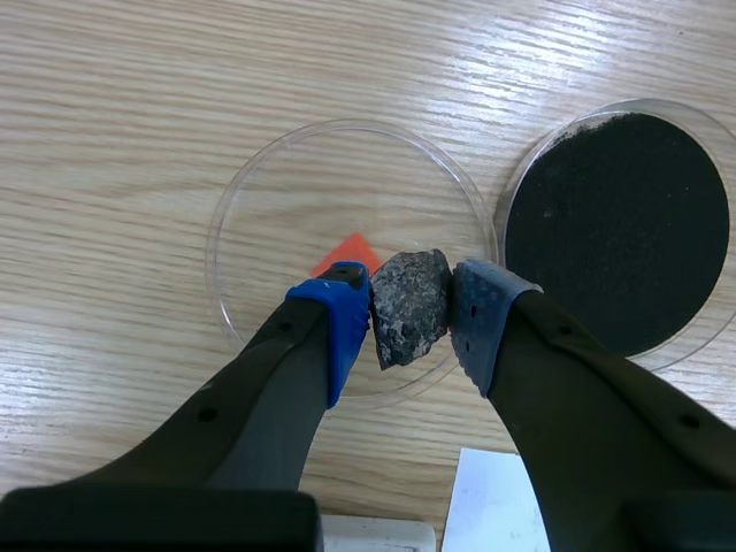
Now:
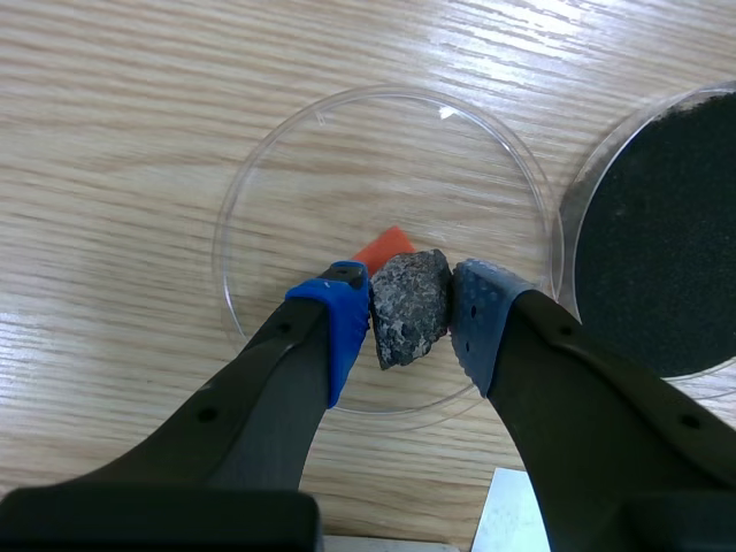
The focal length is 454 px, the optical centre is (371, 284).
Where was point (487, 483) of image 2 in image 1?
[454, 463]
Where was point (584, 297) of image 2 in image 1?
hidden
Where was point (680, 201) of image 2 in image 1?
[597, 203]
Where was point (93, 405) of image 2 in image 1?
[107, 394]
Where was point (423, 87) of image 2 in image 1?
[372, 121]
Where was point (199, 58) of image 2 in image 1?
[194, 106]
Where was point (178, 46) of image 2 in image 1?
[178, 98]
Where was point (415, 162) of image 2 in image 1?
[370, 180]
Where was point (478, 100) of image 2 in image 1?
[418, 129]
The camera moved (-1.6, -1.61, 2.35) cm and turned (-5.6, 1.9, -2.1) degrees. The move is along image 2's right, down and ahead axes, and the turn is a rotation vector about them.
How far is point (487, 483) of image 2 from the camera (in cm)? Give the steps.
Same point in image 1: (454, 463)
Lens distortion: small
Corrected for the turn = (454, 463) rotated by (5.6, -1.9, 2.1) degrees = (431, 415)
Shift in y = 415 - 483 = -68 px
Pixels from centre = 415 - 284 = 131 px
Depth = (focal length × move down - pixels from centre × move ahead) / shift = (454 × (-1.61) - 131 × 2.35) / (-68) = (-730.94 - 307.85) / (-68) = -1038.79 / (-68) = 15.3 cm
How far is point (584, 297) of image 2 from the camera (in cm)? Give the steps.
Same point in image 1: hidden, so can't triangulate
Depth ≈ 13.5 cm
